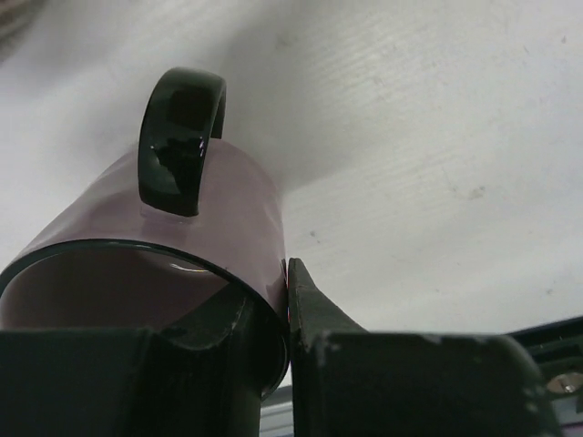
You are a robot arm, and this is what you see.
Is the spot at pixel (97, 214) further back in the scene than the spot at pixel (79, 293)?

no

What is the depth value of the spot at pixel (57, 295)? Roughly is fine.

124 millimeters

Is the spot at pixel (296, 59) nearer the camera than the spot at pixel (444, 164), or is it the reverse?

the spot at pixel (296, 59)

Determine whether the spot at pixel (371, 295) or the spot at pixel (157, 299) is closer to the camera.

the spot at pixel (157, 299)

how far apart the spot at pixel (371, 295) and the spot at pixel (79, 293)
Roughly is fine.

163 millimeters

